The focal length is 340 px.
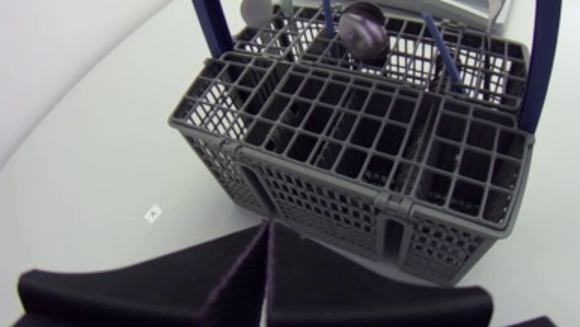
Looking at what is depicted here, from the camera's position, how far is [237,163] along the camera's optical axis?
21.2 cm

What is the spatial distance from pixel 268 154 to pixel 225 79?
77mm

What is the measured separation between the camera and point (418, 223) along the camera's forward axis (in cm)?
16.0

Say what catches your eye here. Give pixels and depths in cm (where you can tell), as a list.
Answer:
- spoon bowl (363,30): 19.5 cm
- basket (344,158)

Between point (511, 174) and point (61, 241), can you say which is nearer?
point (511, 174)

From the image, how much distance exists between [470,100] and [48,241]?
18.02 inches

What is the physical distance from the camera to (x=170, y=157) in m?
0.370

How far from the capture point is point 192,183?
0.342 meters

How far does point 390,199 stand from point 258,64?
13.1 cm

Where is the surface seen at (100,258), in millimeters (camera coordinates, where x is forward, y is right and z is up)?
(313, -200, -104)

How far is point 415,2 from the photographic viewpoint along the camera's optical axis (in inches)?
15.27

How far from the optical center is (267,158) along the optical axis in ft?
0.628

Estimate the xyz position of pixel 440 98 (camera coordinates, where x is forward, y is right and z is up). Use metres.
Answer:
(0.173, 0.083, 0.035)

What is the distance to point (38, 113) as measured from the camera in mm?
502

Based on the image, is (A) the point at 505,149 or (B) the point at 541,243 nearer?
(A) the point at 505,149

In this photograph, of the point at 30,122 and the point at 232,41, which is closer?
the point at 232,41

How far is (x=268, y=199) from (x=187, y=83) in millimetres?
262

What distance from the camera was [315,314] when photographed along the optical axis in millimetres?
40
